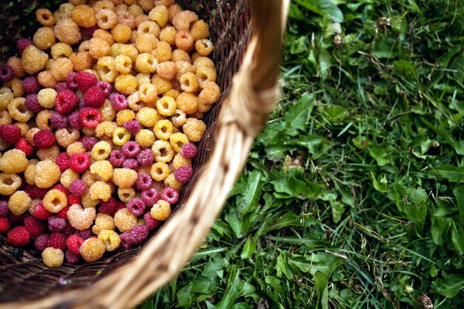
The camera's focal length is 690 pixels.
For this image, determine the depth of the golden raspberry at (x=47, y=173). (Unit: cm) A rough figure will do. 50 cm
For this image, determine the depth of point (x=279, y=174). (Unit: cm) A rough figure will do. 56 cm
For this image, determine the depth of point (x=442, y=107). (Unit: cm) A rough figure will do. 58 cm
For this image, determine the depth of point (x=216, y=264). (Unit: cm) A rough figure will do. 53 cm
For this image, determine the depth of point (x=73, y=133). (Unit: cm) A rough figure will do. 52 cm
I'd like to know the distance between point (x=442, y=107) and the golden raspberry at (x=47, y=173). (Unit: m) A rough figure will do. 0.33 m
